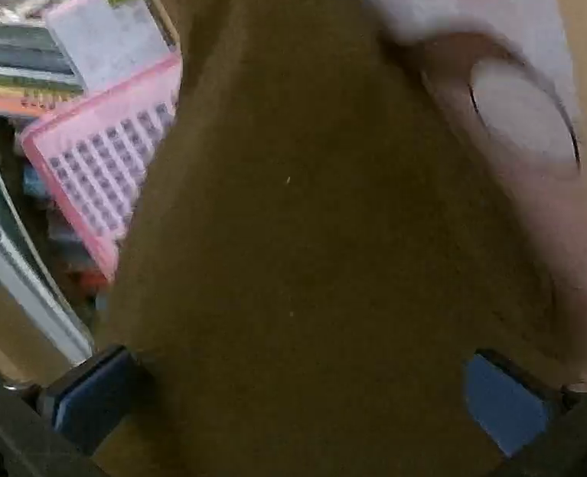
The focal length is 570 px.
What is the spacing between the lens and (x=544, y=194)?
0.604ft

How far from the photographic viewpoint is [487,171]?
0.688ft

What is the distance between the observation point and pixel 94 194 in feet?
1.454

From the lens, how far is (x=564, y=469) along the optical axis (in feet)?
0.213

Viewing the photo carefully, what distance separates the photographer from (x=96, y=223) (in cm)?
45.8

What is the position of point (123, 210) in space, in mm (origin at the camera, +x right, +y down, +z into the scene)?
(-137, -23, 450)

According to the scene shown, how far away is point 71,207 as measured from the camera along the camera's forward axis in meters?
0.451

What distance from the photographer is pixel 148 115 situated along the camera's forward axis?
405 millimetres

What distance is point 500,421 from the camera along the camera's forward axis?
11.0cm

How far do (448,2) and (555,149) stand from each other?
58 mm

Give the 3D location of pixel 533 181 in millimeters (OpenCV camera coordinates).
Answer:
(83, -20, 187)

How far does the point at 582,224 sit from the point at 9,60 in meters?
0.424

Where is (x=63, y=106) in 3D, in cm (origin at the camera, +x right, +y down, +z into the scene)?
(-18.1, -10.3, 41.8)

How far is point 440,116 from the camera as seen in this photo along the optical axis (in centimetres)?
21.0
